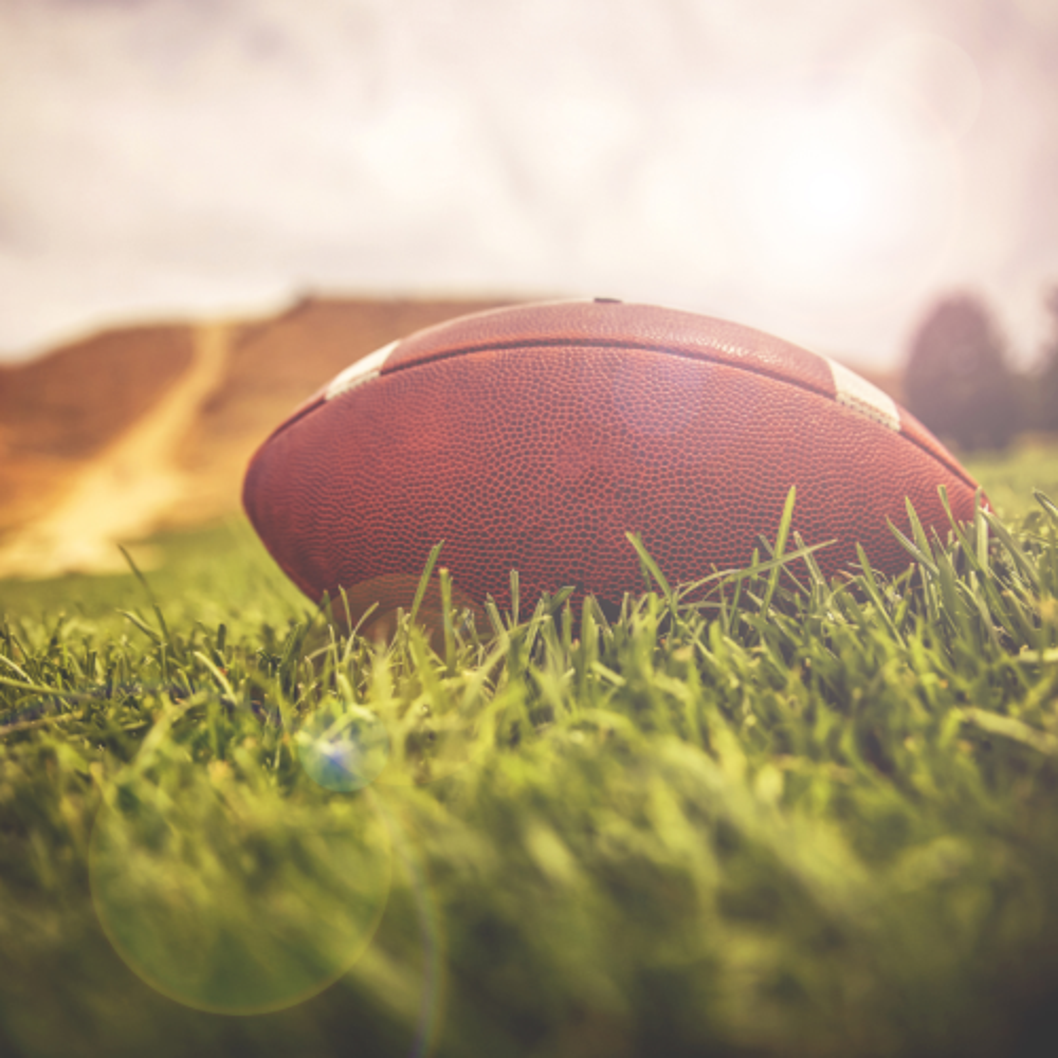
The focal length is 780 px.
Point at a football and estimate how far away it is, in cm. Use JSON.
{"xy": [587, 458], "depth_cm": 27.9}
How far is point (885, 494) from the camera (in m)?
0.29
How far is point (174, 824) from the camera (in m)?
0.19
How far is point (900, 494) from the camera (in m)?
0.29
